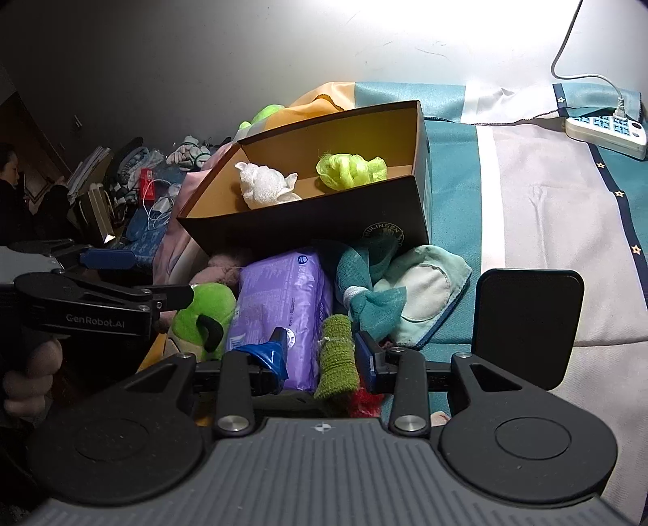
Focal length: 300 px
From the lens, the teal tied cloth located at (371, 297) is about 269 mm away.
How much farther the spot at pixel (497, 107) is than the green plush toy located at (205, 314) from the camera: 189 mm.
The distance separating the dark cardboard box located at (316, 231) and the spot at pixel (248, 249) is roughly 98 mm.
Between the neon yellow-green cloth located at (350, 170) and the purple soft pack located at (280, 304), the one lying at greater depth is the neon yellow-green cloth.
